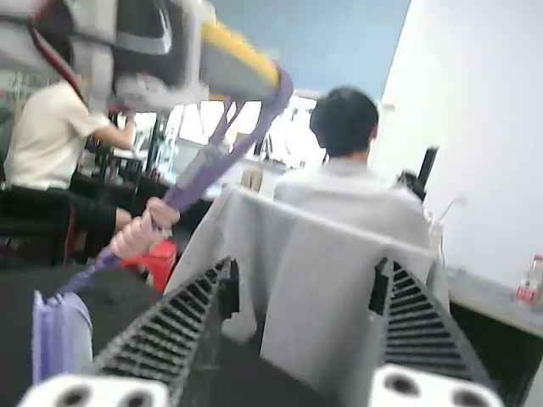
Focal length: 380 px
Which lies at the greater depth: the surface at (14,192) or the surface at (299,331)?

The surface at (14,192)

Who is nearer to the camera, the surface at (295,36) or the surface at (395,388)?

The surface at (395,388)

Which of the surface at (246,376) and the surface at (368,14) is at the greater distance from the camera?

The surface at (368,14)

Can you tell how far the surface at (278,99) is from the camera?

Approx. 211mm

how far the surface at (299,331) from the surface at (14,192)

Approx. 1700mm

